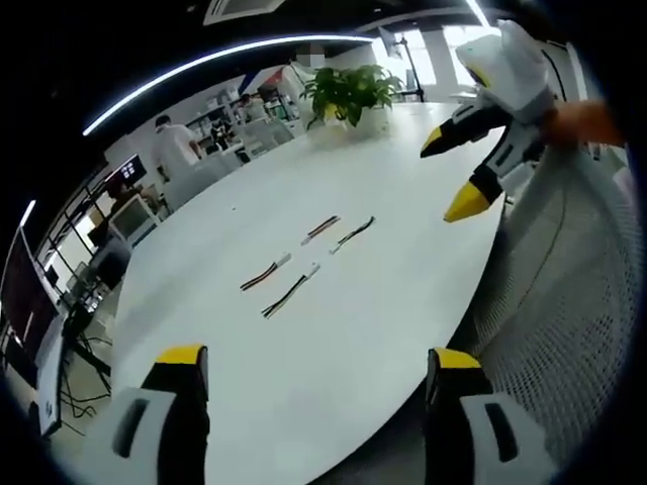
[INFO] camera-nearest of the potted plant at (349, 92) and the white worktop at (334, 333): the white worktop
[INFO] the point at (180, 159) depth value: 187.9 cm
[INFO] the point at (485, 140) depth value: 46.6 cm
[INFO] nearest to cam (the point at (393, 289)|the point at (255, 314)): the point at (393, 289)
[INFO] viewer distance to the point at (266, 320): 24.8 cm
